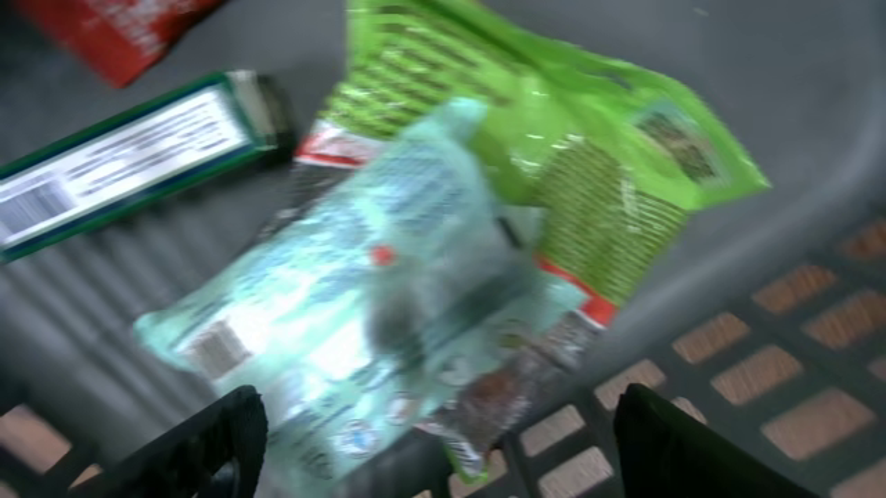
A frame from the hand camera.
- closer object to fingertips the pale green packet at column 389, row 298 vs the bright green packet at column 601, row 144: the pale green packet
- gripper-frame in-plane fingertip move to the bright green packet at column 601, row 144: 5.0 cm right and 4.1 cm up
